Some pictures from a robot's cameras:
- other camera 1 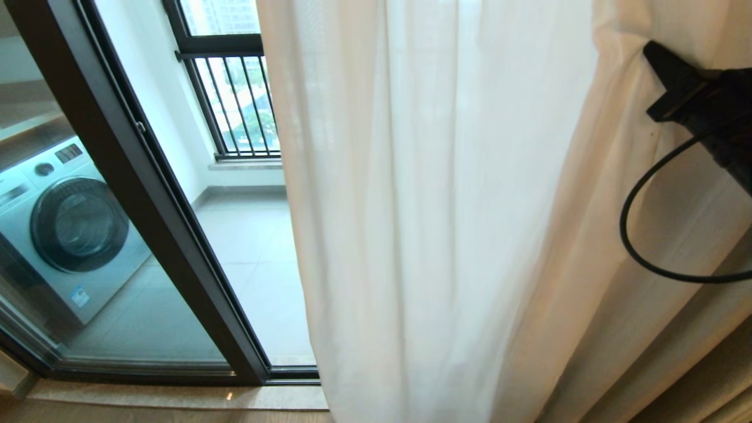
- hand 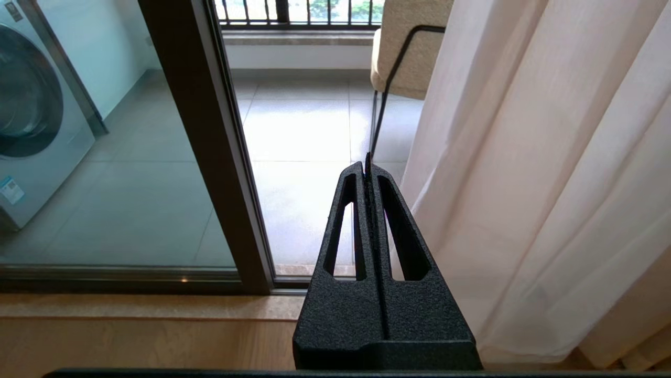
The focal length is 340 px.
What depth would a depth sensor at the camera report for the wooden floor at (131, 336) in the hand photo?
106.7 centimetres

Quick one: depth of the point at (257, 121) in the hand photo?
194.8 centimetres

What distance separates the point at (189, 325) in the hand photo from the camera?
108.4 centimetres

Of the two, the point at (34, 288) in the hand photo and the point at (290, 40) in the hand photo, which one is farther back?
The point at (290, 40) in the hand photo

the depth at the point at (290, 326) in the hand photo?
107.5 centimetres

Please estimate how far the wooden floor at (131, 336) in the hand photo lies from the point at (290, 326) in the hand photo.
50.1 centimetres

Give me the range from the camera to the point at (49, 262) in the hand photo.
115.4 centimetres

